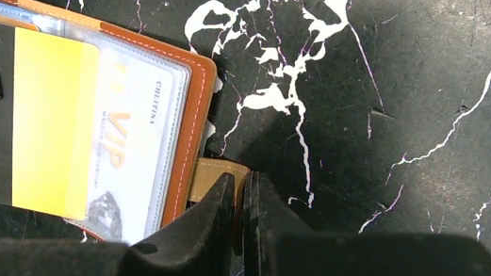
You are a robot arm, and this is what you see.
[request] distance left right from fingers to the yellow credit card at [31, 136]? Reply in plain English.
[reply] 4 inches to the left to line up with the yellow credit card at [31, 136].
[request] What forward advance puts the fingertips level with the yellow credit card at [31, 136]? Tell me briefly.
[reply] Approx. 1 inch.
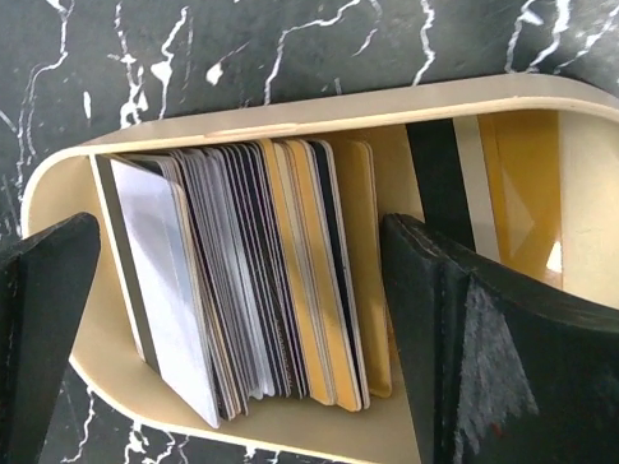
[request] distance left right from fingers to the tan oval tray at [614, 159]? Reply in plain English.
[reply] 4 inches to the right to line up with the tan oval tray.
